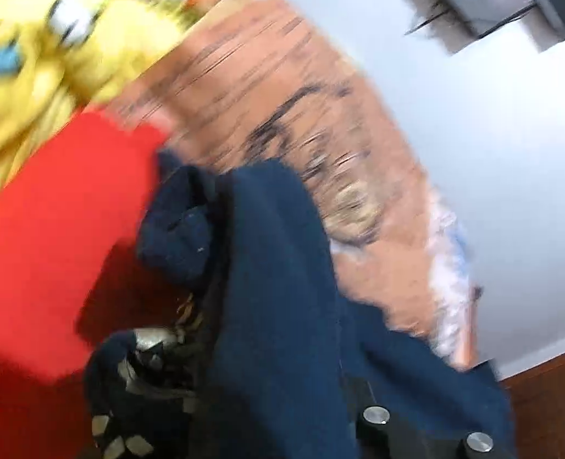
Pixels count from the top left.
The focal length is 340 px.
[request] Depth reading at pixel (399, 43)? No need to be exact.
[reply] 973 mm
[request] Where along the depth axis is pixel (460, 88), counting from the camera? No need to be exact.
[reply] 1001 mm
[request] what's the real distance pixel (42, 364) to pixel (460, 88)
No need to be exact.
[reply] 1280 mm
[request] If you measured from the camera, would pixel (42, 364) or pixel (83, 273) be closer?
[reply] pixel (42, 364)
